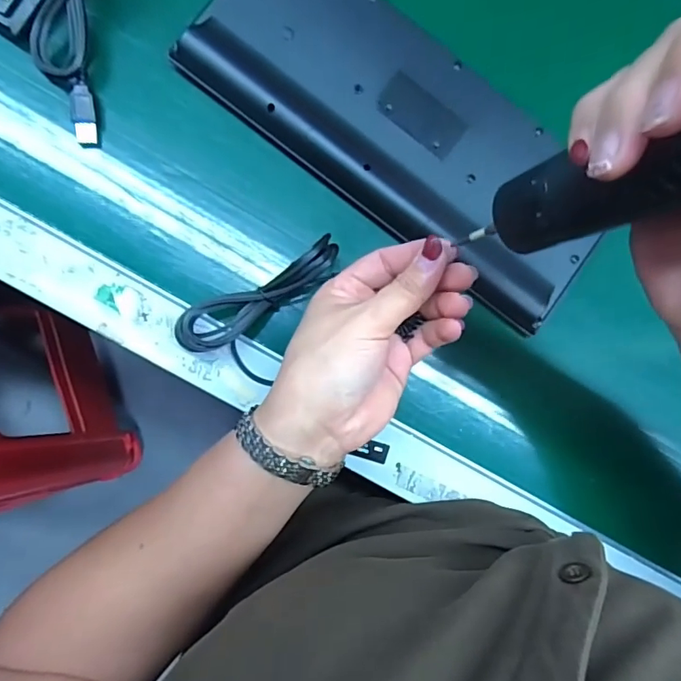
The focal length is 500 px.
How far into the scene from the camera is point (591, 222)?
19.7cm

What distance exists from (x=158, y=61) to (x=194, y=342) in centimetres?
20.7

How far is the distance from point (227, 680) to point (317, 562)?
7.6 cm

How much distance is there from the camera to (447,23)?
34.7cm

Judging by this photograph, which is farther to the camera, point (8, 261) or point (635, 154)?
point (8, 261)

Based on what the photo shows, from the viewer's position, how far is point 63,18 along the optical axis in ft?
1.10

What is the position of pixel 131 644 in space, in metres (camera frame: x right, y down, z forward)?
(-0.101, 0.149, 0.244)

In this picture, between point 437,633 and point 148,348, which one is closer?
point 437,633

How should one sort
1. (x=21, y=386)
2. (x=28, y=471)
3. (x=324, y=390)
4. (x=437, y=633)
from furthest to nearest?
(x=21, y=386) > (x=28, y=471) > (x=324, y=390) > (x=437, y=633)

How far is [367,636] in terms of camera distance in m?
0.20

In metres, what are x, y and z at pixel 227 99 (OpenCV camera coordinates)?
(-0.070, -0.153, 0.341)

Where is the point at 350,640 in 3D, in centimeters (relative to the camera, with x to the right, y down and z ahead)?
(0.5, 12.1, 19.4)

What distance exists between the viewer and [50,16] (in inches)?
13.08

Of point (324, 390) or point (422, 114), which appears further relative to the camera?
point (422, 114)

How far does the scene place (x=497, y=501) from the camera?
0.33 meters

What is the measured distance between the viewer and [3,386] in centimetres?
106.3

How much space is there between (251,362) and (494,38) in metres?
0.27

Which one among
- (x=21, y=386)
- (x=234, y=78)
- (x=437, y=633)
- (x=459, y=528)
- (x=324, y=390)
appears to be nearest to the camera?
(x=437, y=633)

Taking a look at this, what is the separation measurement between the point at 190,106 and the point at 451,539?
0.36 m

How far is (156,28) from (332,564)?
1.209 ft

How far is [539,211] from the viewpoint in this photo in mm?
195

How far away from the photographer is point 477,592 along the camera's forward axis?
210 millimetres

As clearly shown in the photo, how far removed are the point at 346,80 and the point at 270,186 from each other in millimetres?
131
